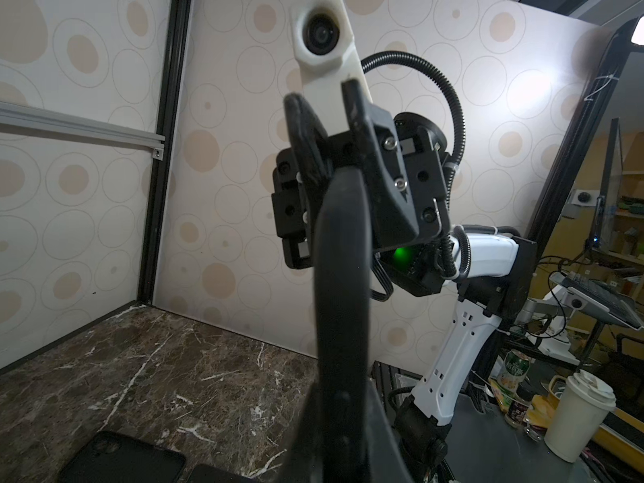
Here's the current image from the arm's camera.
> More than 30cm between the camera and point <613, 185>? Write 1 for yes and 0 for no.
1
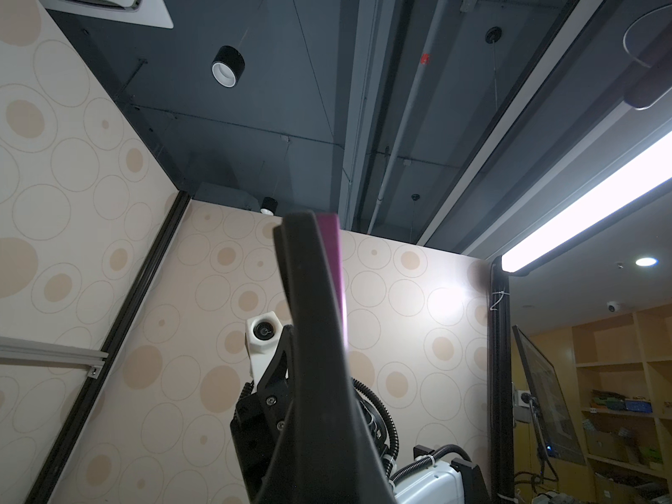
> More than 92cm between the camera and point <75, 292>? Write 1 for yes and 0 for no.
0
